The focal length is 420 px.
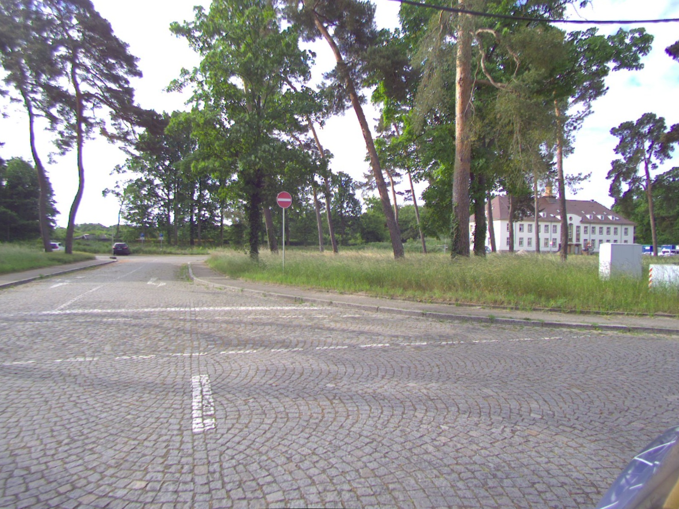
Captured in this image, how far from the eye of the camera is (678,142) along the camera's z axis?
24.9m

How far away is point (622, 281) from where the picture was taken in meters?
11.3

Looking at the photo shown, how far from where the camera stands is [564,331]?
8.40 m

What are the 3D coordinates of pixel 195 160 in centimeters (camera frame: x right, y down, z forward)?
(-593, -370, 1686)

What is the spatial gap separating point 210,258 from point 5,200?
63.5 metres

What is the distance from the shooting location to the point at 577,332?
833cm

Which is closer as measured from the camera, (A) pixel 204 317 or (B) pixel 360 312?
(A) pixel 204 317

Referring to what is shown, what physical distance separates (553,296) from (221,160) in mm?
13259

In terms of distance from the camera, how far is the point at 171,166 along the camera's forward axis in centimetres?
1986

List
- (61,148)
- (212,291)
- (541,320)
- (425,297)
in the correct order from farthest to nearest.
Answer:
(61,148)
(212,291)
(425,297)
(541,320)

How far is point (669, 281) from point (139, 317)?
40.5 ft

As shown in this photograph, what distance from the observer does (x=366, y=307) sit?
1088 centimetres

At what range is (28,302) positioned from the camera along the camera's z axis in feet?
33.0

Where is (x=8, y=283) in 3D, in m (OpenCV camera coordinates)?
(-11.35, 0.97, 13.69)

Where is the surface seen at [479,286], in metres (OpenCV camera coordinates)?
(3.76, 0.83, 11.73)

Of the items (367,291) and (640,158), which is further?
(640,158)

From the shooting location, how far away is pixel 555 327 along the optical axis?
8990 mm

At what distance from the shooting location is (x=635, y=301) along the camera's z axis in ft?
34.2

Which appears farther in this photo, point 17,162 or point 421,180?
point 17,162

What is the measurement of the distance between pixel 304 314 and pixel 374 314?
170 centimetres

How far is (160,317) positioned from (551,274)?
9.68m

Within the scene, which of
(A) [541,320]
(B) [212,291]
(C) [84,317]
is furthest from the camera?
(B) [212,291]

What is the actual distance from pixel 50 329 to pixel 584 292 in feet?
38.3
